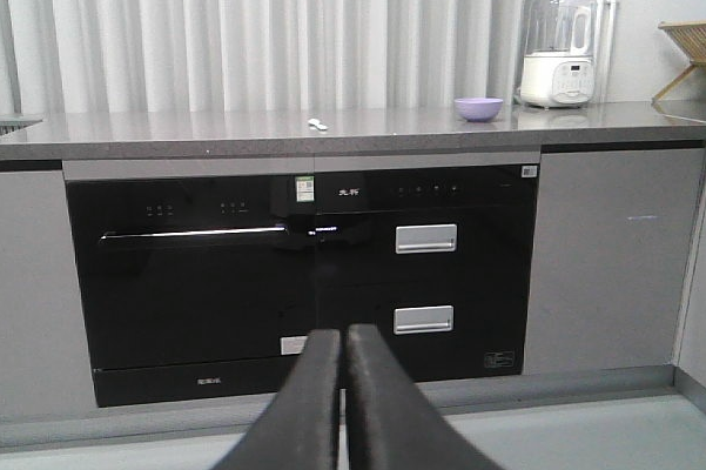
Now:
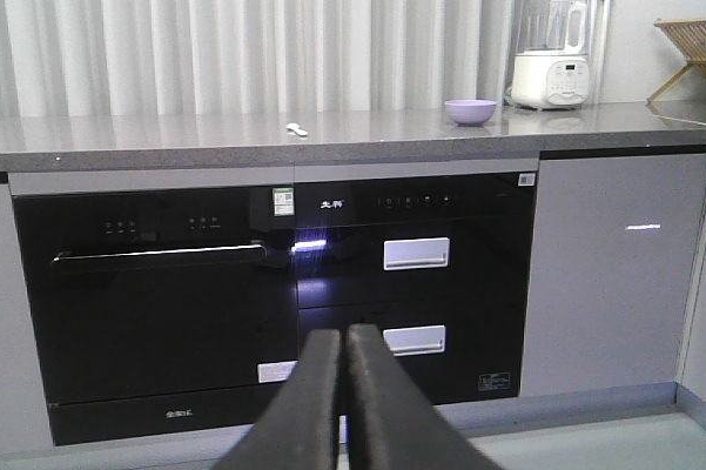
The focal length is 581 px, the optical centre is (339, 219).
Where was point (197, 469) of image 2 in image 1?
[223, 433]
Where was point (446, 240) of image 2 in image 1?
[454, 226]
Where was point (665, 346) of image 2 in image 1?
[662, 330]
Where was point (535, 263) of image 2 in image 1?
[537, 249]
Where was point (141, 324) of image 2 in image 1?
[176, 299]
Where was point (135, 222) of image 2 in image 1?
[172, 206]
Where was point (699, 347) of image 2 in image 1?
[694, 331]
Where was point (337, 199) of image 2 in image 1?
[354, 187]
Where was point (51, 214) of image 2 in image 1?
[98, 198]
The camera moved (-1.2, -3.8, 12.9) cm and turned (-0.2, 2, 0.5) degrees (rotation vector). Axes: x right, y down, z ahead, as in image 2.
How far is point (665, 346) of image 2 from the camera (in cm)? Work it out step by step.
In image 1: (662, 330)
Lens distortion: small
With the camera's turn undone = (662, 330) rotated by (0.2, -2, -0.5) degrees = (637, 323)
Parallax in x = 637 − 665 = -28 px
Pixels from centre = 637 − 339 = 298 px
Depth = (focal length × move right − pixels from centre × move ahead) ÷ parallax = (581 × (-1.2) − 298 × 12.9) ÷ (-28) = (-697.2 − 3844.2) ÷ (-28) = -4541.4 ÷ (-28) = 162.2 cm
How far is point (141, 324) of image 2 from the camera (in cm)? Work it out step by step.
In image 1: (176, 299)
Lens distortion: small
With the camera's turn undone = (176, 299) rotated by (0.2, -2, -0.5) degrees = (155, 299)
Parallax in y = 299 − 324 = -25 px
Pixels from centre = 299 − 219 = 80 px
Depth = (focal length × move down − pixels from centre × move ahead) ÷ parallax = (581 × (-3.8) − 80 × 12.9) ÷ (-25) = (-2207.8 − 1032) ÷ (-25) = -3239.8 ÷ (-25) = 129.6 cm
